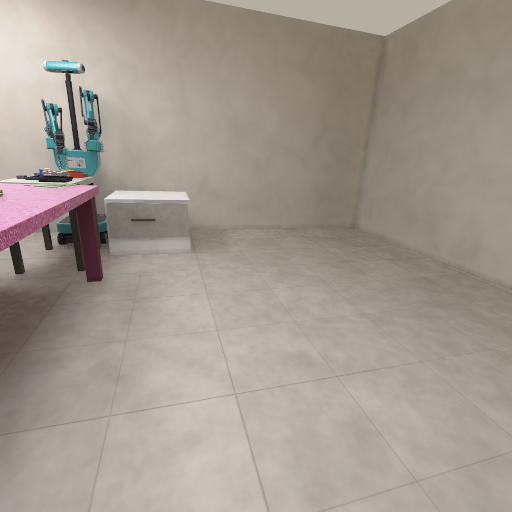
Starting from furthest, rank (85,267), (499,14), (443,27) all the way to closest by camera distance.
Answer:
(443,27) → (499,14) → (85,267)

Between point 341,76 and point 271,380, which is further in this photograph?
point 341,76

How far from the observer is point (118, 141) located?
3.436 meters

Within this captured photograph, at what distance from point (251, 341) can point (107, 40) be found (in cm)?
350.3

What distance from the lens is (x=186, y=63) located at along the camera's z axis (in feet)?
11.073

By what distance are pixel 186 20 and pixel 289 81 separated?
1.353 meters

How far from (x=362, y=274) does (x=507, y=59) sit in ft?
7.252

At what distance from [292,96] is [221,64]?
96.7cm

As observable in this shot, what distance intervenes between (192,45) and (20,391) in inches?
143.71

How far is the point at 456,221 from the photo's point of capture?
302.7 cm

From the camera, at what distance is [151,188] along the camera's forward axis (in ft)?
12.131

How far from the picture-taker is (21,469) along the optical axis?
931 millimetres

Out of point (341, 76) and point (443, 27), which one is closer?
point (443, 27)

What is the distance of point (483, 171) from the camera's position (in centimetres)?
274.7

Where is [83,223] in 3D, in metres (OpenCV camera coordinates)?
(-1.254, -0.236, 2.127)

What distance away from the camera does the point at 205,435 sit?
1.077 m

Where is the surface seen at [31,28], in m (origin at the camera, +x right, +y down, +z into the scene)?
(-2.241, -2.271, 2.922)

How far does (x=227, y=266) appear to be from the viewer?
274.4cm

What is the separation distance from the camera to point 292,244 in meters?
3.573

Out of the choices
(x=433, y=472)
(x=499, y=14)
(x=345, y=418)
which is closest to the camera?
(x=433, y=472)

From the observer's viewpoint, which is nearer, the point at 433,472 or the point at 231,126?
the point at 433,472

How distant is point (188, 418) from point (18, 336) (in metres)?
1.125

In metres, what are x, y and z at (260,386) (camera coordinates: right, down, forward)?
(0.020, 0.590, 1.322)
